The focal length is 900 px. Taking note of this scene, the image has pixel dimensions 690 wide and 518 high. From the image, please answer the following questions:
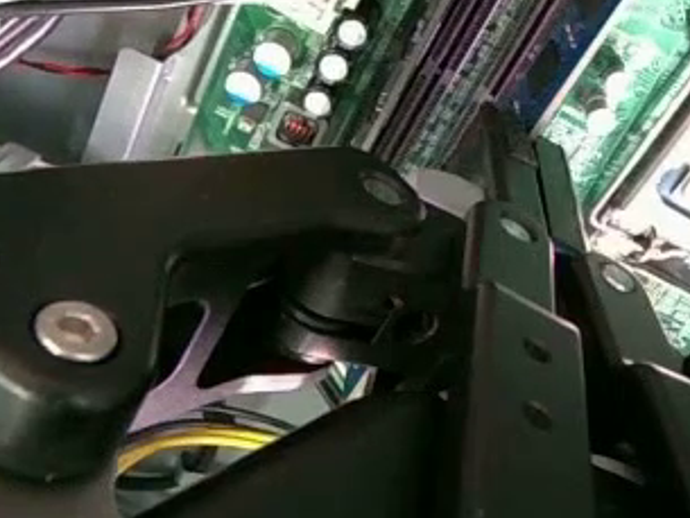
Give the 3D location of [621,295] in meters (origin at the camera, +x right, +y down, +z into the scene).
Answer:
(0.038, 0.005, 0.120)

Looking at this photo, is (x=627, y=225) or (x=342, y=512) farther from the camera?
(x=627, y=225)

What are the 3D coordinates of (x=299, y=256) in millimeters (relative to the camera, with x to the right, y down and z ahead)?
(-5, 0, 106)

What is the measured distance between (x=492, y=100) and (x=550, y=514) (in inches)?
5.18

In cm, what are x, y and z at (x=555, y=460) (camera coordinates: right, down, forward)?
(1.8, 1.8, 7.7)

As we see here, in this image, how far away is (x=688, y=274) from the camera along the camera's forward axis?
209 millimetres

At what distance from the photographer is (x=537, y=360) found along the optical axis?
0.091 meters

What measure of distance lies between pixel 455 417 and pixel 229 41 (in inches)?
5.32

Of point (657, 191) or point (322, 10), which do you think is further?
point (657, 191)

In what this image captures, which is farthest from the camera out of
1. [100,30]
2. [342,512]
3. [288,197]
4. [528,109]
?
[100,30]

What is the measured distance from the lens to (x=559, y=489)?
0.074 m

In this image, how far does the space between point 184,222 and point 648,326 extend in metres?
0.062

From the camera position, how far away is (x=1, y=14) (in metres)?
0.142

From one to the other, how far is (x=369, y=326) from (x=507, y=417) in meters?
0.035

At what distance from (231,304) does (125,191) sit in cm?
1.8

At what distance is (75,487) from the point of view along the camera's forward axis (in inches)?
2.98

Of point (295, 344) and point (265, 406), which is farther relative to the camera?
point (265, 406)

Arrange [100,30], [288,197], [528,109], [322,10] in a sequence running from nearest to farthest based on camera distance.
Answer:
1. [288,197]
2. [322,10]
3. [528,109]
4. [100,30]

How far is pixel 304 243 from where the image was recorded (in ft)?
0.342

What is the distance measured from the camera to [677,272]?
0.209 metres

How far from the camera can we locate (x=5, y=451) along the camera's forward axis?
73 mm

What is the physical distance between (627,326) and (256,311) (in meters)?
0.047

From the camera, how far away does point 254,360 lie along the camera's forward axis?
4.45 inches
